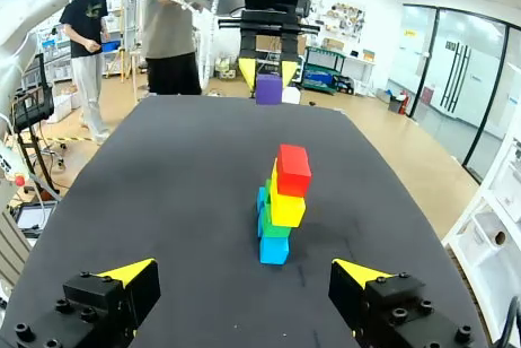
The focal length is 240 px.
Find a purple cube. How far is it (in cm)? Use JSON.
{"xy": [270, 85], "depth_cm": 25.8}
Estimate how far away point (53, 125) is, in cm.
205.3
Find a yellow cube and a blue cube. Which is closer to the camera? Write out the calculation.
Yellow cube: pixel (287, 209), depth: about 24.8 cm
Blue cube: pixel (274, 249), depth: about 27.5 cm
Comparison: 24.8 < 27.5
Closer: yellow cube
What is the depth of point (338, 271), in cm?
9.3
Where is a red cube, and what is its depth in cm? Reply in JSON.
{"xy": [292, 167], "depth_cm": 24.8}
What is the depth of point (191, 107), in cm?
64.8
